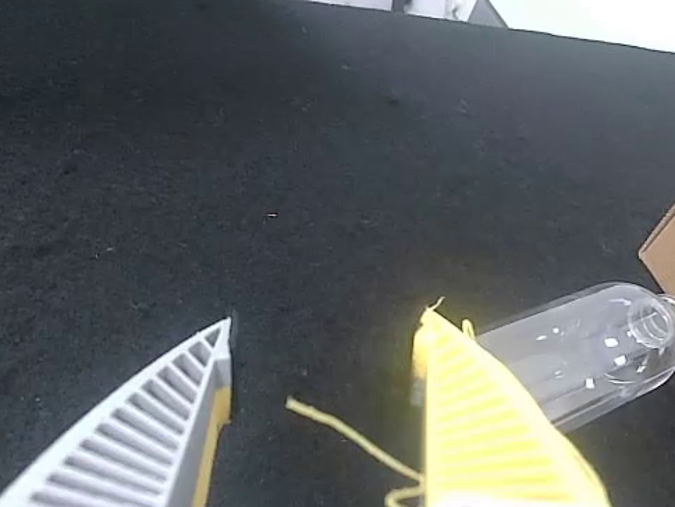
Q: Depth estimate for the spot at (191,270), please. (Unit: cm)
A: 23.8cm
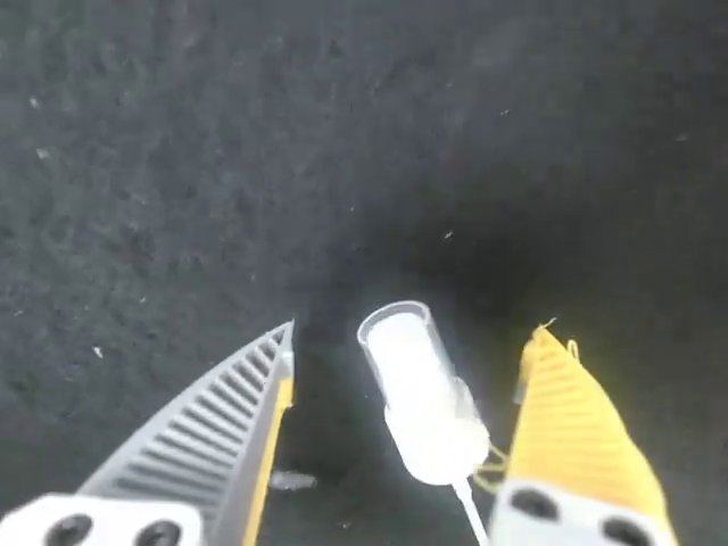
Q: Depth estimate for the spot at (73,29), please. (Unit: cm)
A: 10.2cm
